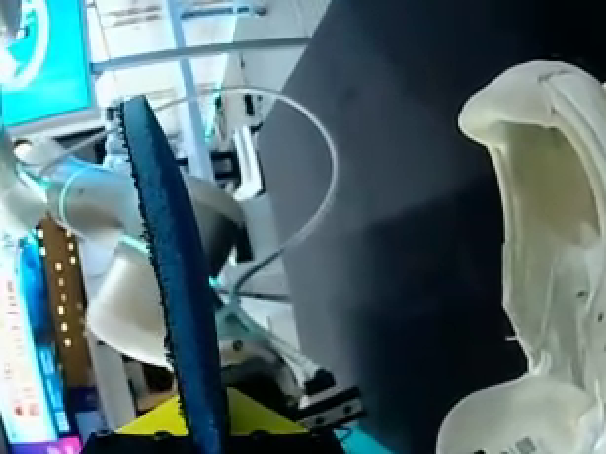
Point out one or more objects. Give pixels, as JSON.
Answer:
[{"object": "shoe", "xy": [573, 302]}, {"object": "insole", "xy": [168, 261]}]

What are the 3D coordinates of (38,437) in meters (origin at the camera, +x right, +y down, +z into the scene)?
(-3.862, 3.287, 4.838)

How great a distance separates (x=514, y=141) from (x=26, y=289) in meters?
6.258

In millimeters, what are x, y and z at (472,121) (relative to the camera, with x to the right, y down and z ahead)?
(87, -51, 192)

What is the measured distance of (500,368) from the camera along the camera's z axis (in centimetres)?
34.8

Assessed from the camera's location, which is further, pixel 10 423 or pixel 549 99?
pixel 10 423

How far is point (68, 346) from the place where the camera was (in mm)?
5256

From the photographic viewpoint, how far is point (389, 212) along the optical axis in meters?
0.509

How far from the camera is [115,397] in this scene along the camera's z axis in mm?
5618

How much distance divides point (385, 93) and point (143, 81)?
11.038ft

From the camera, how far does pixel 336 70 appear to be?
555 millimetres

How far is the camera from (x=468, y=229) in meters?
0.375

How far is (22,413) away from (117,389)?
158.5 cm

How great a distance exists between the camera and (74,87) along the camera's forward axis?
1.256 metres

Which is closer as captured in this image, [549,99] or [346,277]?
[549,99]

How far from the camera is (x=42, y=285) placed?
16.603ft

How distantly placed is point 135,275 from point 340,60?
388 mm

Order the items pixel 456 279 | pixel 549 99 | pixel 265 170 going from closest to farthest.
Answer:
pixel 549 99
pixel 456 279
pixel 265 170
